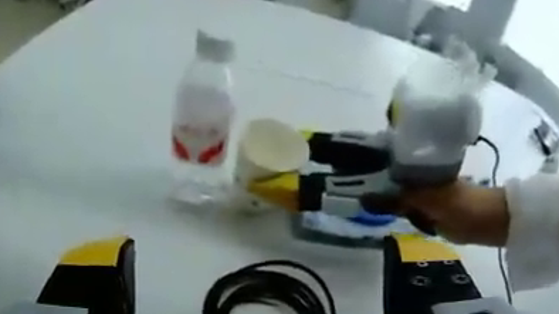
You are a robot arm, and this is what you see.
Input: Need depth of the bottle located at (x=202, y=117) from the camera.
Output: Close to 237mm.
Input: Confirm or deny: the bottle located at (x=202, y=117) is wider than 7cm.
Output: no
